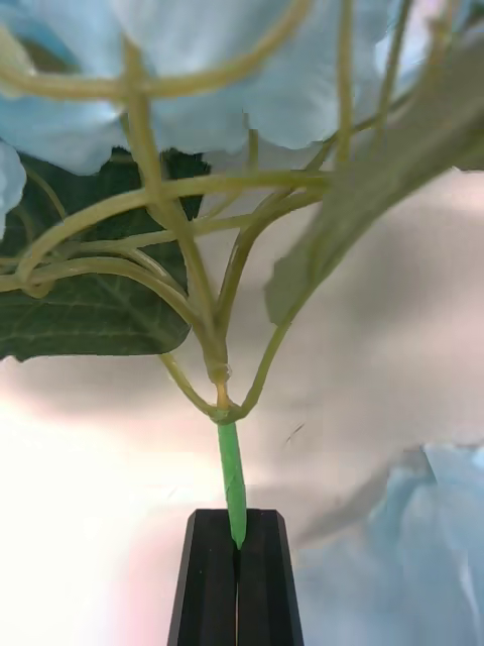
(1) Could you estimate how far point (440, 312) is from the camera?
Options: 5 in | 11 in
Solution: 5 in
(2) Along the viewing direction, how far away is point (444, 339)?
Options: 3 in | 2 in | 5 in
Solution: 5 in
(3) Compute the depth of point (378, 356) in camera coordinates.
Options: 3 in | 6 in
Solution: 6 in
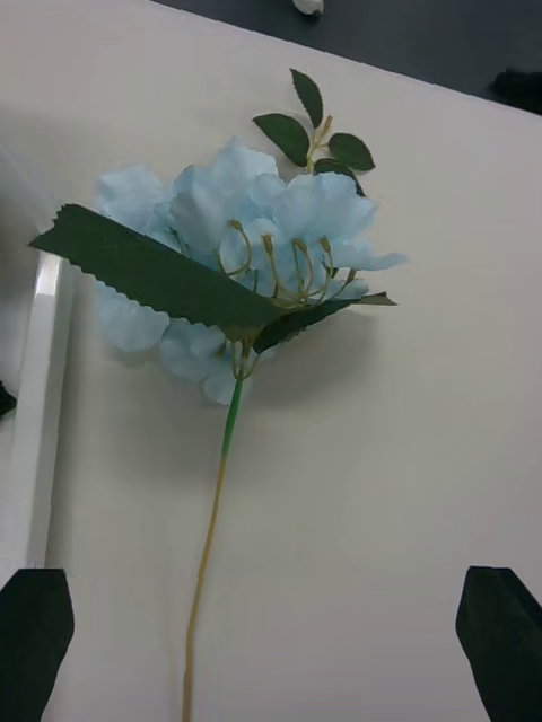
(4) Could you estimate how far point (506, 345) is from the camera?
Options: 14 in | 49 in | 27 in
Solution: 14 in
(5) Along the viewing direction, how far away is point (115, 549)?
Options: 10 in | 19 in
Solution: 10 in
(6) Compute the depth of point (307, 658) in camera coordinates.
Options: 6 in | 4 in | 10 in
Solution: 10 in
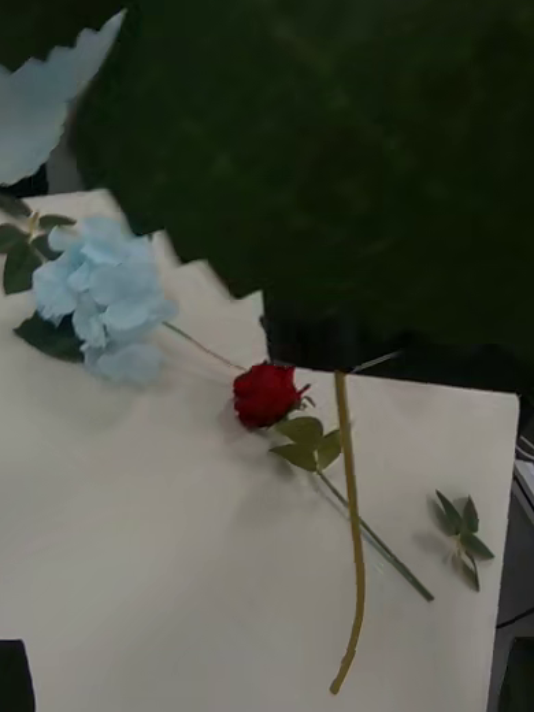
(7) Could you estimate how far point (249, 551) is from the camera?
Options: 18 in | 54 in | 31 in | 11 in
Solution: 18 in
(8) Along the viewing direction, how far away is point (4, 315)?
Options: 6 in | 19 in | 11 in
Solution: 19 in
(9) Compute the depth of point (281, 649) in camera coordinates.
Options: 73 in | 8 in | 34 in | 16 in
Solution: 16 in
